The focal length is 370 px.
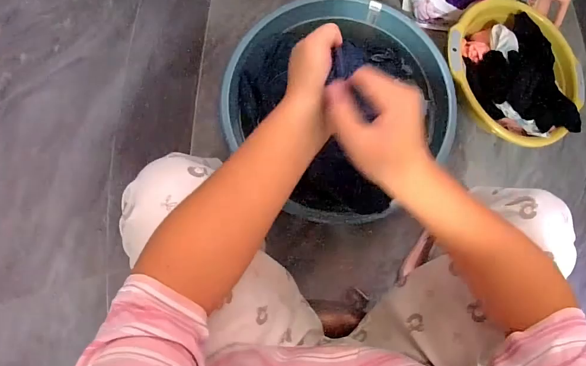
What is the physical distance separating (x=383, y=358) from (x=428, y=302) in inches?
4.19

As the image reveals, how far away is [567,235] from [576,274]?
75.5 centimetres

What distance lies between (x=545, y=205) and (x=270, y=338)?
0.375 meters

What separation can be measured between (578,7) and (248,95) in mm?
1142

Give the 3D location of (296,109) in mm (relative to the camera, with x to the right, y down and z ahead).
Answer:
(3, -64, 316)

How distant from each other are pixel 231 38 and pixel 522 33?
0.736 meters

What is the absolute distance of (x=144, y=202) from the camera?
365mm

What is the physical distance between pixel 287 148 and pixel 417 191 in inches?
4.68

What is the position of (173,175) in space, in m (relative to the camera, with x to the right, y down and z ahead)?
(-0.127, -0.007, 0.374)

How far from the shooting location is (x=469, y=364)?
0.380m

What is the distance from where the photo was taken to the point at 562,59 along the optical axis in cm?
69.8

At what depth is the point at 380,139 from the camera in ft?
0.922

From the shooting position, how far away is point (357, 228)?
0.843m

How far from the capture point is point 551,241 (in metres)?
0.332

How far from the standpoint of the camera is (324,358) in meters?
0.411

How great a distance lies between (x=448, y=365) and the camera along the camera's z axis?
1.292 feet

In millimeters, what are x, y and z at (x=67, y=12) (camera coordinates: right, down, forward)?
(-259, -185, 323)

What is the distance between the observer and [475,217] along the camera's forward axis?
0.298m
